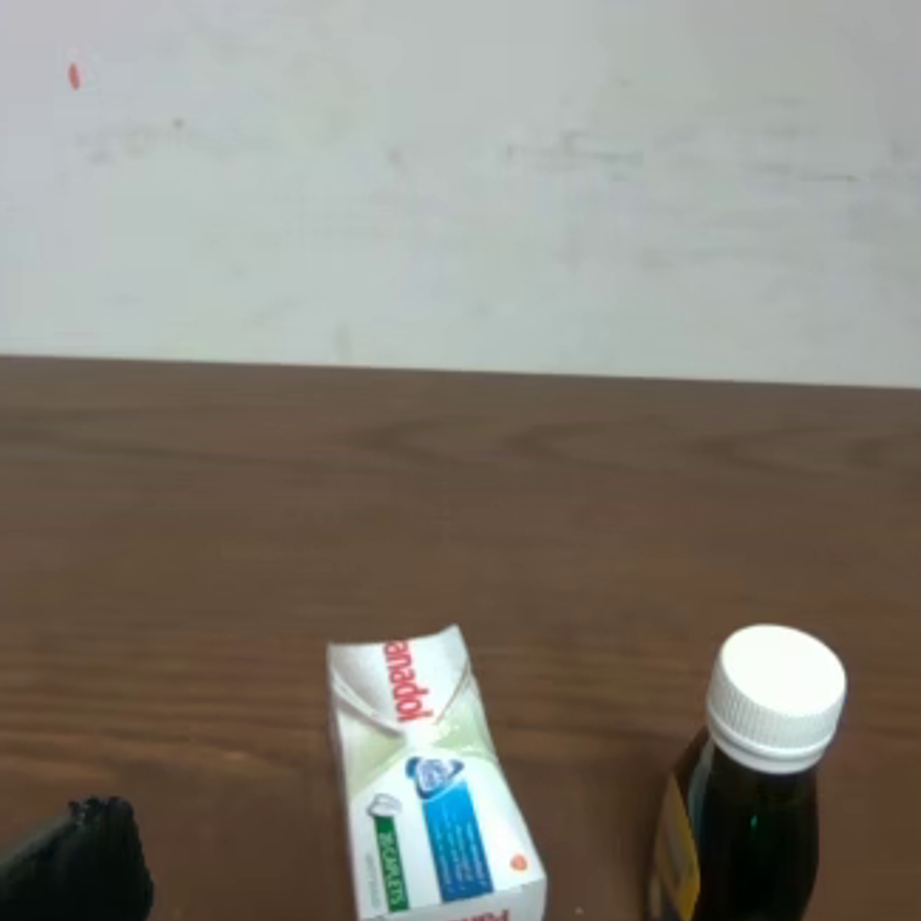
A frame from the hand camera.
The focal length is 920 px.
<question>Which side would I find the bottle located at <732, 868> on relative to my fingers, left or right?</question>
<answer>Right.</answer>
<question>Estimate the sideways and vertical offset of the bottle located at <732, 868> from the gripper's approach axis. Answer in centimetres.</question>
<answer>Right: 4.2 cm, down: 10.1 cm.</answer>
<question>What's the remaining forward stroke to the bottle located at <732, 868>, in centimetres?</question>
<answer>8.9 cm.</answer>
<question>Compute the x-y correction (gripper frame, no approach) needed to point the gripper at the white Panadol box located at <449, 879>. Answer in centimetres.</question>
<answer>Left: 2.9 cm, down: 12.6 cm.</answer>
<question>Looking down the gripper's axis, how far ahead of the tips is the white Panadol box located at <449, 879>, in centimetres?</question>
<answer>10.8 cm.</answer>
